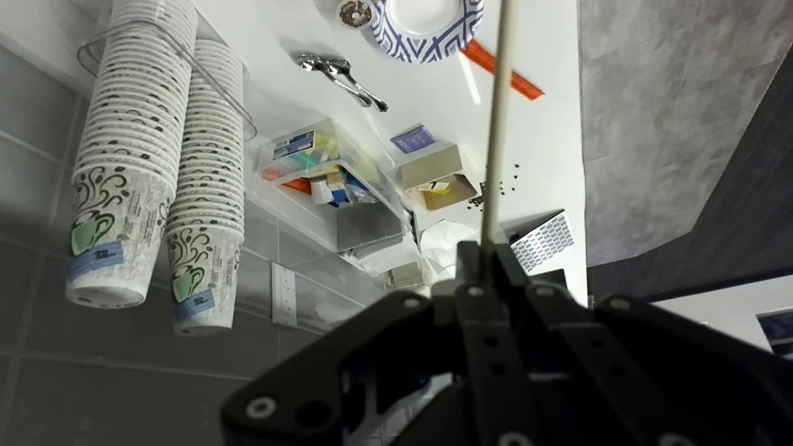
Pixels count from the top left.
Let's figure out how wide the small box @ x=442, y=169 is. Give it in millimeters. 145 mm
